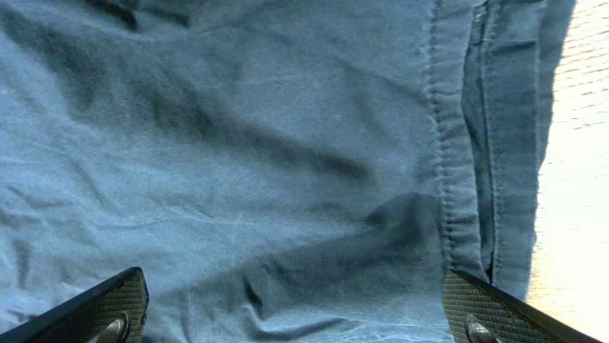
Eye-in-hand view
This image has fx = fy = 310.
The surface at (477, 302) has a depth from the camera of 78 millimeters.
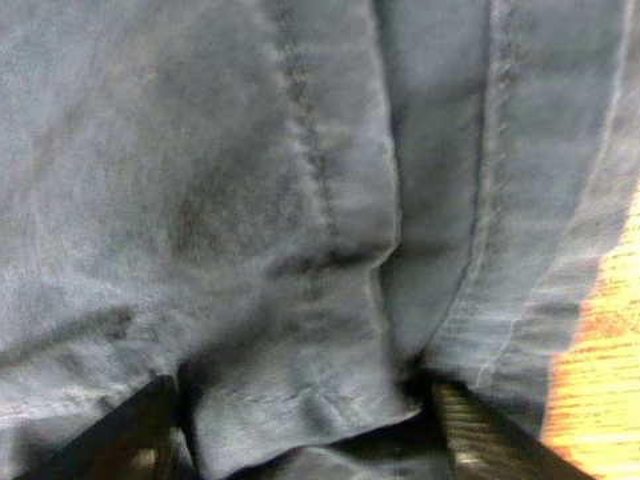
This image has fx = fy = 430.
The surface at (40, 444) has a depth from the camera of 109 millimeters.
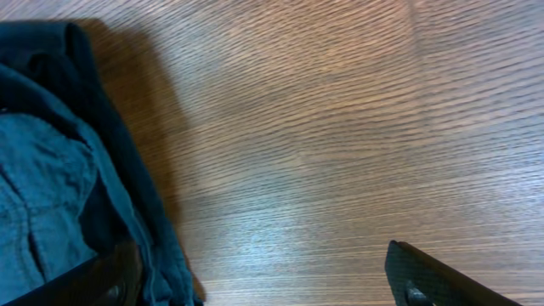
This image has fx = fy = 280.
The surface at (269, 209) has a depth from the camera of 198 millimeters.
